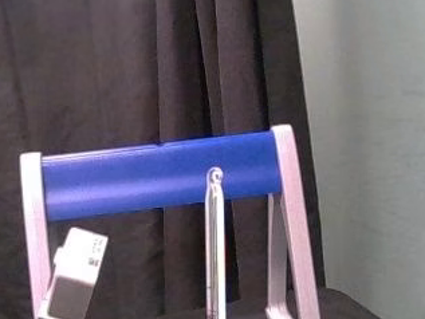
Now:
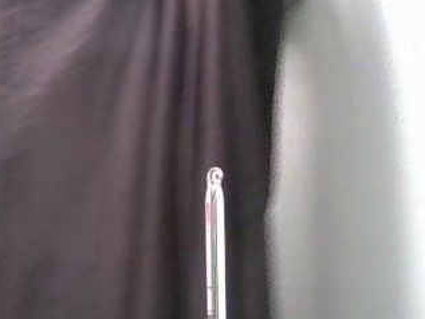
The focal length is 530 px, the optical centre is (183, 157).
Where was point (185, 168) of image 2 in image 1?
out of view
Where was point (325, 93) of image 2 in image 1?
out of view
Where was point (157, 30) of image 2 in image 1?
out of view
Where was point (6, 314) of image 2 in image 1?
[31, 145]
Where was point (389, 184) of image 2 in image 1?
out of view
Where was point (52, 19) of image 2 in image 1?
out of view
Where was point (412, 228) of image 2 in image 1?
out of view
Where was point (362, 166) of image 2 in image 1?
out of view
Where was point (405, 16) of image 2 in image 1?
out of view
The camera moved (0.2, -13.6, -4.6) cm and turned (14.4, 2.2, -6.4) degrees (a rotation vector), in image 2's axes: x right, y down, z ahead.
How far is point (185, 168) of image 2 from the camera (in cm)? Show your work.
Same point in image 1: out of view, so can't triangulate
Depth ≈ 110.9 cm
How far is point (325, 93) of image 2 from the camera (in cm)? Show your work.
Same point in image 1: out of view, so can't triangulate
Depth ≈ 126.1 cm
